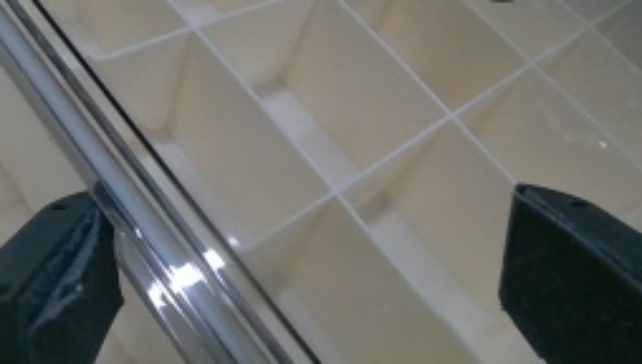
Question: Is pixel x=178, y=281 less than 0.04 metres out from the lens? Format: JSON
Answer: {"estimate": false}

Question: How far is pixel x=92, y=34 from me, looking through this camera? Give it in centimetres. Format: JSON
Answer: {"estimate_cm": 19.4}

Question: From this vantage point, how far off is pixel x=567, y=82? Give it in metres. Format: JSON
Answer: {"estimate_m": 0.261}

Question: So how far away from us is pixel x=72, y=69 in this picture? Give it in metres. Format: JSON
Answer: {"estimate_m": 0.083}

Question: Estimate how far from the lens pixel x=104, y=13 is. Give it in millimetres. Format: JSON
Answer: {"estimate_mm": 182}

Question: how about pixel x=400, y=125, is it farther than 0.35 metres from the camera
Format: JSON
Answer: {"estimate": false}

